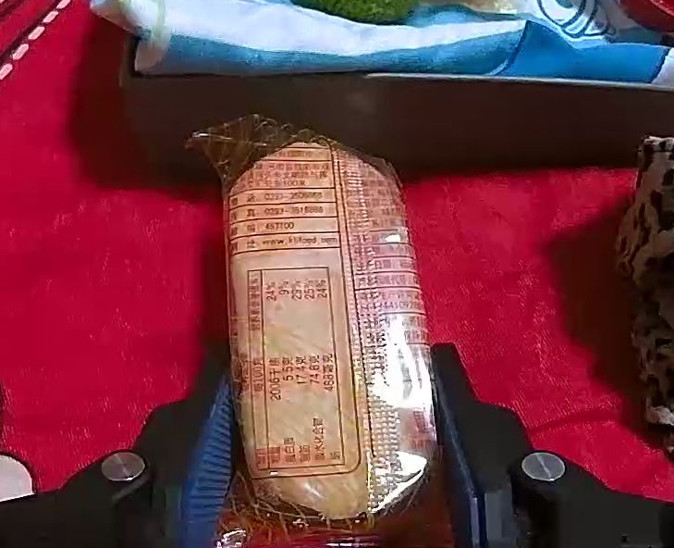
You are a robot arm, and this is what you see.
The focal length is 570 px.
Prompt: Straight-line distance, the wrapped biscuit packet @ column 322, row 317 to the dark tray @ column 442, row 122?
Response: 64 millimeters

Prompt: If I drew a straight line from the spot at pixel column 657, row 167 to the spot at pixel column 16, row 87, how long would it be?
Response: 184 millimeters

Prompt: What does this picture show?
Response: A gripper is around a clear-wrapped snack packet with printed text, over a red cloth with a dark box or tray behind it.

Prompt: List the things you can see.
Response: Snack packet, gripper jaws, red cloth, dark box or tray, blue and white cloth, spotted item, something green

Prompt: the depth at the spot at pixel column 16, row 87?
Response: 156 millimeters

